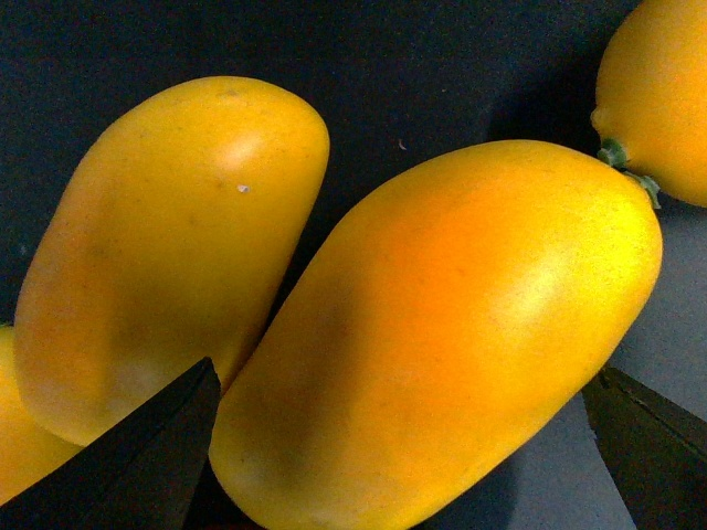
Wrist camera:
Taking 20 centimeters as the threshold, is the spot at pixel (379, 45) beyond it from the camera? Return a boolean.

False

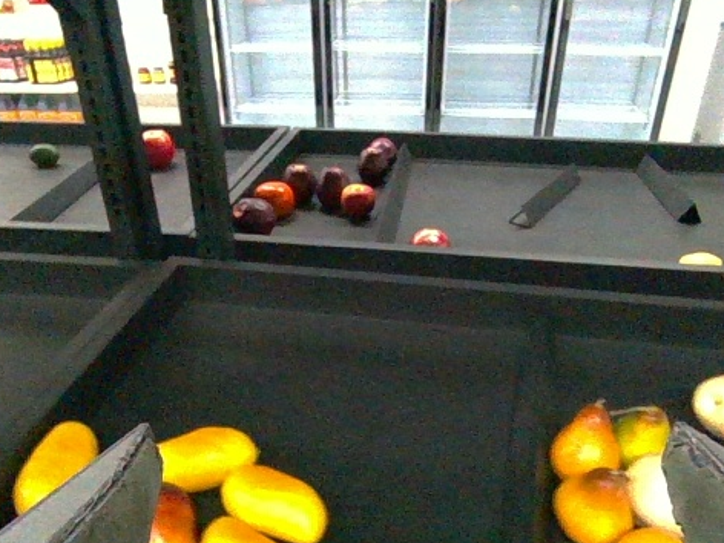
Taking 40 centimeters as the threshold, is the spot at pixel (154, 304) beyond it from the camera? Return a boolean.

True

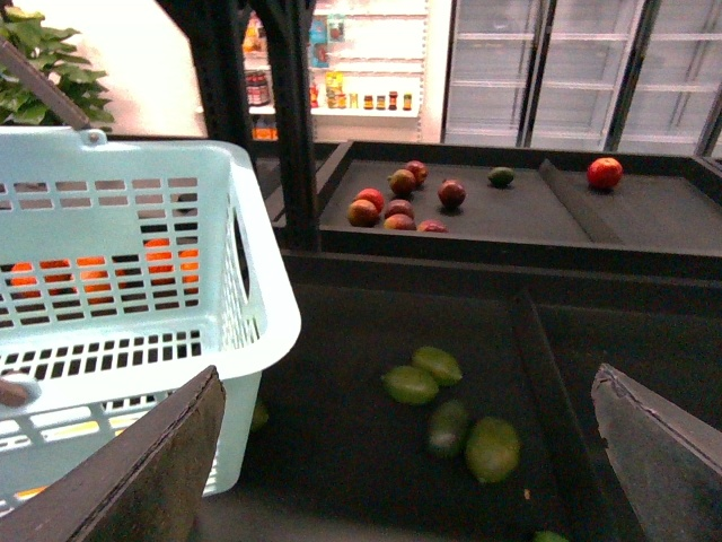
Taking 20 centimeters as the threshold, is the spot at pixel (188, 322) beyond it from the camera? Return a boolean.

True

